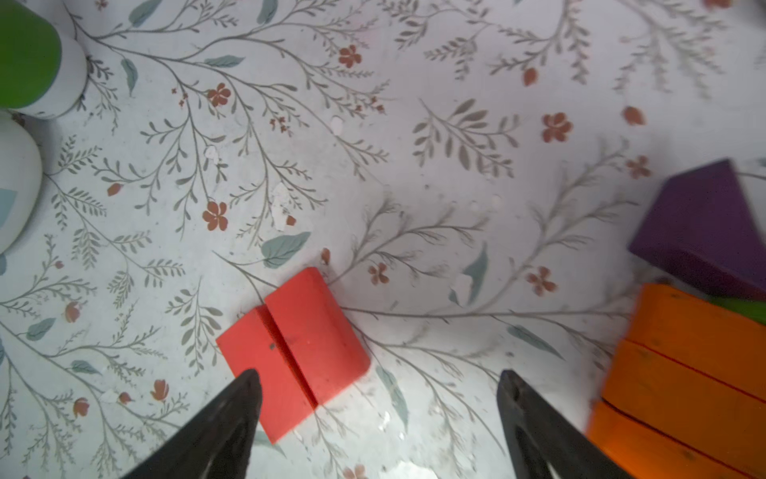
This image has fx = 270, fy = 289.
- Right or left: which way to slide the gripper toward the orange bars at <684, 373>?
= right
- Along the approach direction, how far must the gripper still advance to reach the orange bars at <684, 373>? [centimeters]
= 2
